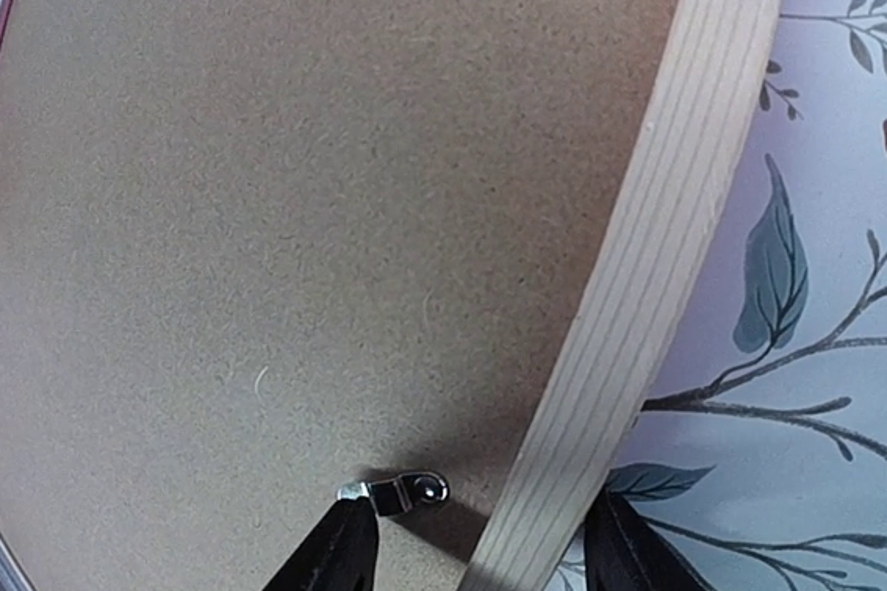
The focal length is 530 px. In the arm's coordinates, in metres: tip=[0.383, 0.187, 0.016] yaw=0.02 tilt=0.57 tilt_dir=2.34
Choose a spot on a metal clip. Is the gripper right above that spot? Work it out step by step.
Metal clip: at (413, 490)
Spot straight below the gripper: (477, 521)
Offset right in the picture: about -0.017 m
Offset up in the picture: about 0.001 m
Picture right, in the arm's axes = (cos(yaw), sin(yaw)) = (cos(0.02), sin(0.02)) = (1.000, 0.020)
Picture up, in the arm's axes = (-sin(yaw), cos(yaw)) = (-0.020, 1.000)
Move = offset right * picture right + offset up * picture up = -0.017 * (1.000, 0.020) + 0.001 * (-0.020, 1.000) = (-0.017, 0.001) m
New position = tip + move = (0.383, 0.187) + (-0.017, 0.001) = (0.366, 0.188) m
Distance to move = sqrt((-0.017)^2 + 0.001^2) = 0.017 m
Lined up (within 0.02 m)? 0.017 < 0.02, so yes
